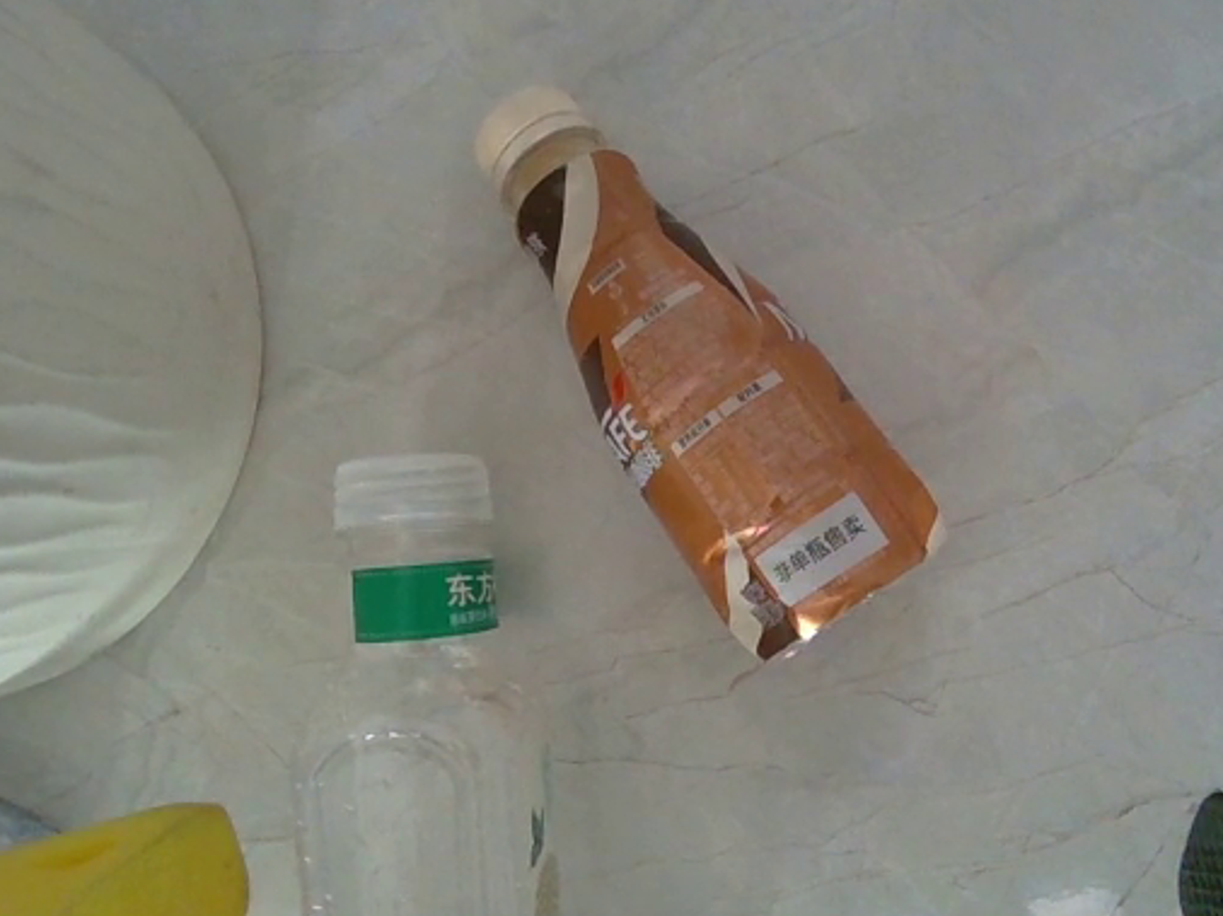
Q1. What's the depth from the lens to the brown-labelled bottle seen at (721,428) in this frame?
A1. 8.6in.

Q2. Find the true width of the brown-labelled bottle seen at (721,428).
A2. 2.0in.

